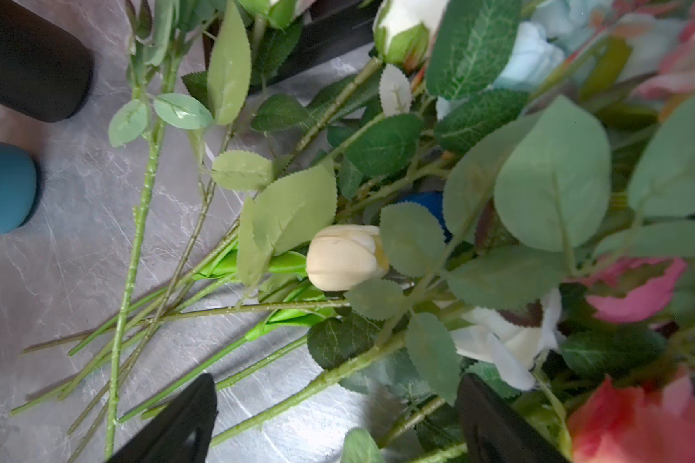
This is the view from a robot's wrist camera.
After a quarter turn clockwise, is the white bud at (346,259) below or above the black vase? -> below
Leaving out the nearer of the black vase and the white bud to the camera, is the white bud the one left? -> no
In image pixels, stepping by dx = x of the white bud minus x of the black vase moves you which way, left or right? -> right
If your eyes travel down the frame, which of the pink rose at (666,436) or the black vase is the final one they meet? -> the pink rose
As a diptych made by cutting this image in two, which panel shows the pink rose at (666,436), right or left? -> right
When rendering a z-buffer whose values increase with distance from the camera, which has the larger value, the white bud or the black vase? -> the black vase
